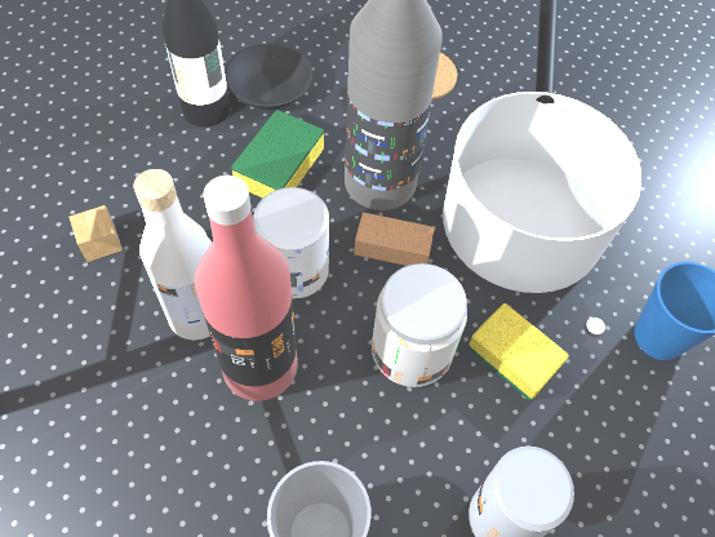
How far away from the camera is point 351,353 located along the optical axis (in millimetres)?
760

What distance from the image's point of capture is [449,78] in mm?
958

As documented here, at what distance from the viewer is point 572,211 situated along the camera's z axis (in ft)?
2.81

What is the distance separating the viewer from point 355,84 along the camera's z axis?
0.70 metres

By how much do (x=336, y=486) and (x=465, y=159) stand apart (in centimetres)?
40.8

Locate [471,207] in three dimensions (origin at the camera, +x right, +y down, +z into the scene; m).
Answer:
(0.118, -0.063, 0.734)

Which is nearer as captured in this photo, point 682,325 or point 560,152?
point 682,325

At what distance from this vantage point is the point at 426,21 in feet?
2.10

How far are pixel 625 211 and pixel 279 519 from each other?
1.535 feet

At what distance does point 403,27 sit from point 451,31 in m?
0.41

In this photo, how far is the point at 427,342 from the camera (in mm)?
651

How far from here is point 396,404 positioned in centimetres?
73.3

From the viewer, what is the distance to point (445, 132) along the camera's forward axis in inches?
36.04

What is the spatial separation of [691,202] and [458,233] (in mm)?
316

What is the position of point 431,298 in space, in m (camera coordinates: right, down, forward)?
(0.069, 0.028, 0.664)
